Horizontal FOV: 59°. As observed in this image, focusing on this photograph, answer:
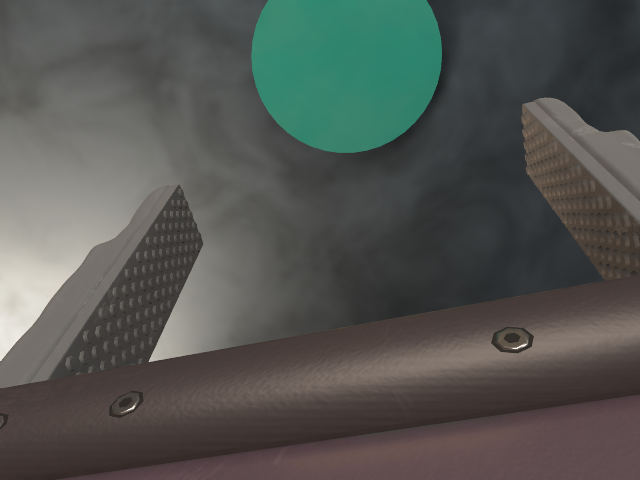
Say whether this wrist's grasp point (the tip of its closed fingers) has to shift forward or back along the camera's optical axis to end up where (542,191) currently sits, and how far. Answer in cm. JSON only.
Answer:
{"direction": "back", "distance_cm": 2.1}

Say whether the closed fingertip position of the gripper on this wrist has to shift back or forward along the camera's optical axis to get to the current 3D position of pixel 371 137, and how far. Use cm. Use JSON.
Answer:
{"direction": "forward", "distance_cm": 13.1}

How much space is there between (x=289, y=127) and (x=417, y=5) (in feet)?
0.301

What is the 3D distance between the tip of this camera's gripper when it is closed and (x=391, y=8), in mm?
140

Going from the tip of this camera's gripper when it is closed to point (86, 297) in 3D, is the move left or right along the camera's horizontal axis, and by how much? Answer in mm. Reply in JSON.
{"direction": "left", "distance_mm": 64}

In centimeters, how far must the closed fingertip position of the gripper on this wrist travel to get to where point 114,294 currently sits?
8.4

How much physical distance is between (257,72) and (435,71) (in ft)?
0.310

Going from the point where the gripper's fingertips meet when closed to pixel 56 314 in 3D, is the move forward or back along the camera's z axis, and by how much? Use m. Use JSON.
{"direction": "back", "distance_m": 0.058}

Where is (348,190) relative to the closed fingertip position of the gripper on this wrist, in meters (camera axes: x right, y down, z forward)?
(0.007, -0.010, 0.154)

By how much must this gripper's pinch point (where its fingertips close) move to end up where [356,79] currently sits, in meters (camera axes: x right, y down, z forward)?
(0.010, -0.066, 0.116)

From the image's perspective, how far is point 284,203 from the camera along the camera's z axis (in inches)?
13.55

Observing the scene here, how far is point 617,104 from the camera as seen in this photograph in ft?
1.003

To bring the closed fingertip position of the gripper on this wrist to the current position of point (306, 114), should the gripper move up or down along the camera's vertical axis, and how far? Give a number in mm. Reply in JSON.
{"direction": "up", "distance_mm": 49}

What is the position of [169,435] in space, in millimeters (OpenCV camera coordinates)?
(-18, 24, 68)

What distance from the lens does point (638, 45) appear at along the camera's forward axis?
0.954 ft

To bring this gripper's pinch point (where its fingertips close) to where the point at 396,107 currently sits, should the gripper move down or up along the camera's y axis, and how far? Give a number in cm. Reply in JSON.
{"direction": "up", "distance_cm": 5.2}

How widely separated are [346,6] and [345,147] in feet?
0.244

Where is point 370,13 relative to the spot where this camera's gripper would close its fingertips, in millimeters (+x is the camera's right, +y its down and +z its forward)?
(16, -94, 100)

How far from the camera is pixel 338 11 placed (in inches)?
11.20

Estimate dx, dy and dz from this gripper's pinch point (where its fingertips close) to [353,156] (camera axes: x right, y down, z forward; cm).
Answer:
(1.0, -2.9, 14.3)
